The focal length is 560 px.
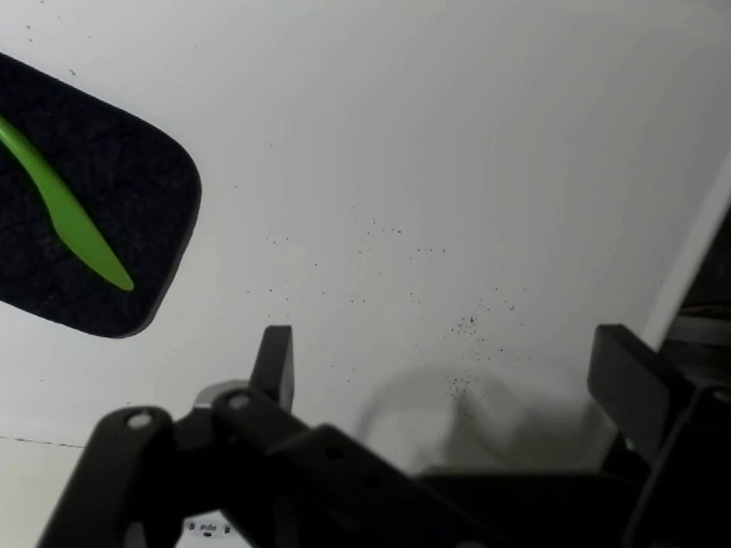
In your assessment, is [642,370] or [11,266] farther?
[11,266]

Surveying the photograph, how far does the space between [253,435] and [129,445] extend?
0.072ft

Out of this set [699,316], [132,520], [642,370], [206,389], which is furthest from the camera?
[699,316]

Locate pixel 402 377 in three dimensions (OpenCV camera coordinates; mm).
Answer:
(31, 88, 475)

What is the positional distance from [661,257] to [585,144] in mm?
118

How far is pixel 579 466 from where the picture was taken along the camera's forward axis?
0.529m

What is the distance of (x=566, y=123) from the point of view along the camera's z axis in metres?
0.409

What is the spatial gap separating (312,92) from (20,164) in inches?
7.98

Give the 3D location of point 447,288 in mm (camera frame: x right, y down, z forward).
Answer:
(65, 11, 448)

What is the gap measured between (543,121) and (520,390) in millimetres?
227

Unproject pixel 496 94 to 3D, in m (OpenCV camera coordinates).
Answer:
(0.091, -0.125, 0.397)

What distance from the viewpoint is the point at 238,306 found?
0.439 m

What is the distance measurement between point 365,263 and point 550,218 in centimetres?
14.6

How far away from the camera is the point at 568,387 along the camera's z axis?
1.623 ft

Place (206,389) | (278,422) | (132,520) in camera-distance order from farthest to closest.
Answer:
(206,389) > (278,422) > (132,520)

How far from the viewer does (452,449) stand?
50.7 cm

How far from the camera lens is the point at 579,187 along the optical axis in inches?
16.87

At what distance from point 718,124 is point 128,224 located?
434 mm

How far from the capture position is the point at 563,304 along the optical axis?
0.464 m

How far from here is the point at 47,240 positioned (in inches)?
15.31

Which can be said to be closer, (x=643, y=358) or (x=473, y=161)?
(x=643, y=358)

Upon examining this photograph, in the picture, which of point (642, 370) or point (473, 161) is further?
point (473, 161)

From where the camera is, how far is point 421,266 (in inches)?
17.31
